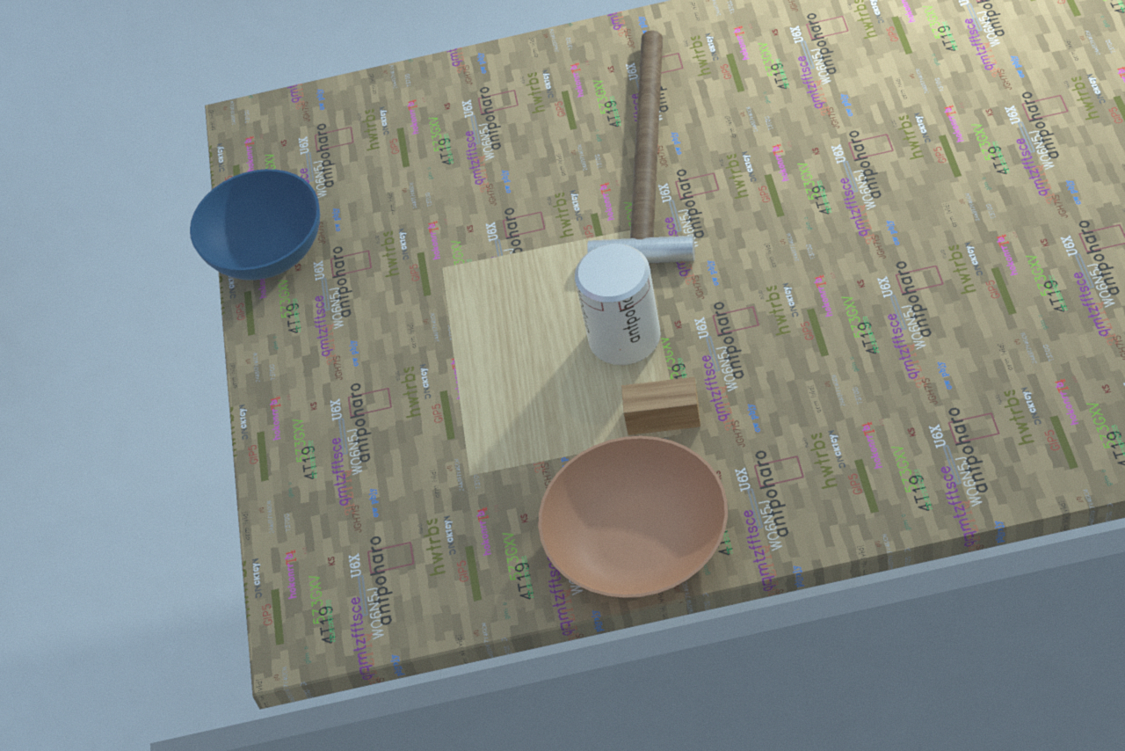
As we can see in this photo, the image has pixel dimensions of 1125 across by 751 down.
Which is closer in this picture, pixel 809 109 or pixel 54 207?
pixel 809 109

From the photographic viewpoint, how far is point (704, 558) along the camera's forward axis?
1.852m

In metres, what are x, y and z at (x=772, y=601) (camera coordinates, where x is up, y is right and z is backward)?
(-0.316, 0.294, -2.812)

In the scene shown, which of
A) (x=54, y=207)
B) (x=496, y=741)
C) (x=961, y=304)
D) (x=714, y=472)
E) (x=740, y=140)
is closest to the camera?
(x=496, y=741)

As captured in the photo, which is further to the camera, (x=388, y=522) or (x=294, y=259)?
(x=294, y=259)

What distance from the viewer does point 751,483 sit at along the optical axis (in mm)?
1931

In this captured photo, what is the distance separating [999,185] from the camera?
82.98 inches

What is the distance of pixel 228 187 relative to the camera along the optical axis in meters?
2.204

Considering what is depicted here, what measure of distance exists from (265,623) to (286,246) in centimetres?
47.0

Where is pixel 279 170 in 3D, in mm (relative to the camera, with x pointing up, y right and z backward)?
(224, -309, -2198)

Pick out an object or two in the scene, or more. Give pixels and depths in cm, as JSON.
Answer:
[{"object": "hammer", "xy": [649, 166], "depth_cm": 216.1}, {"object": "block", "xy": [660, 405], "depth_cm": 195.3}]

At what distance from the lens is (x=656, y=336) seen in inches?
79.90

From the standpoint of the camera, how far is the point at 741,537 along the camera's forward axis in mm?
1896

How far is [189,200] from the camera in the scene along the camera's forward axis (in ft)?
11.296

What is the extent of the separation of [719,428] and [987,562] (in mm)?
512

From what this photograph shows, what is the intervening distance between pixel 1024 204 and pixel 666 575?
0.569m

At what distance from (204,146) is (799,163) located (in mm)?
1620

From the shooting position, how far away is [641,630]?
110.86 inches
